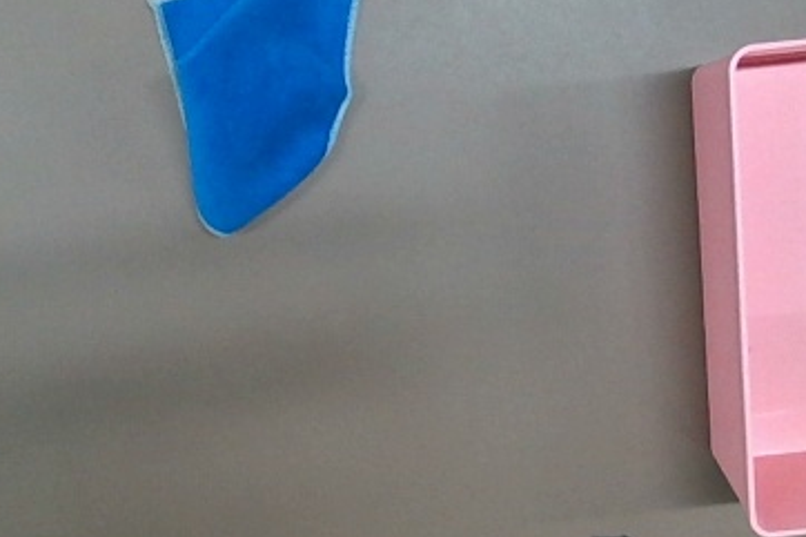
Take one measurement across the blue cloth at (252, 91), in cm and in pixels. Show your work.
True span ≈ 12.5 cm
Edge pixels: (180, 108), (349, 69)
Span in the image = √((349 - 180)² + (108 - 69)²) = 173 px
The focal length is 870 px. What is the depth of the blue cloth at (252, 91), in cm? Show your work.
Distance from the camera = focal length × true span / span in the image = 870 × 12.5 / 173 = 62.9 cm
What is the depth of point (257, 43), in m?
0.615
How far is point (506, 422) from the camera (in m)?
0.667
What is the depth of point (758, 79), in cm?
62.0
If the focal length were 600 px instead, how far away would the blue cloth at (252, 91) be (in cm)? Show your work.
Distance from the camera = focal length × true span / span in the image = 600 × 12.5 / 173 = 43.4 cm
